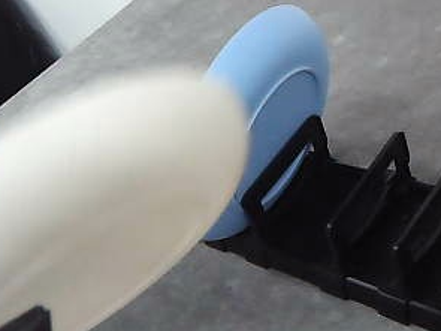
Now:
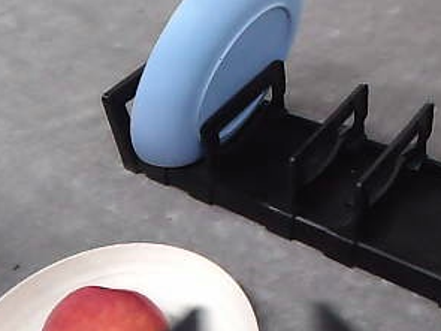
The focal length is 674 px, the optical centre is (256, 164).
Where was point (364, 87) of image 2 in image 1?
[399, 135]
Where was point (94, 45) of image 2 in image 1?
hidden
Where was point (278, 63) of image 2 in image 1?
[314, 119]
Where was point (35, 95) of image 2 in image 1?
hidden
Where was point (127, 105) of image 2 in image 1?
hidden
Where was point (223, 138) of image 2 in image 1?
[266, 205]
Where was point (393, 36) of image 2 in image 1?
out of view
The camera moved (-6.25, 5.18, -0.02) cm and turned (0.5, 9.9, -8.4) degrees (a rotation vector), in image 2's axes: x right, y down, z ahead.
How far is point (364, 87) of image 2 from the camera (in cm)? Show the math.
Same point in image 1: (399, 135)
Lens distortion: small
With the camera's turn undone = (399, 135) rotated by (-0.5, -9.9, 8.4) degrees = (283, 154)
Parallax in x = 283 - 364 = -81 px
Pixels from centre = 283 - 256 = 27 px
Depth = (focal length × move right - pixels from centre × move ahead) / parallax = (674 × (-6.25) - 27 × (-0.02)) / (-81) = (-4212.5 - (-0.54)) / (-81) = -4211.96 / (-81) = 52.0 cm
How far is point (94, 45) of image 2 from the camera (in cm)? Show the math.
Same point in image 1: hidden, so can't triangulate
Depth ≈ 77.8 cm
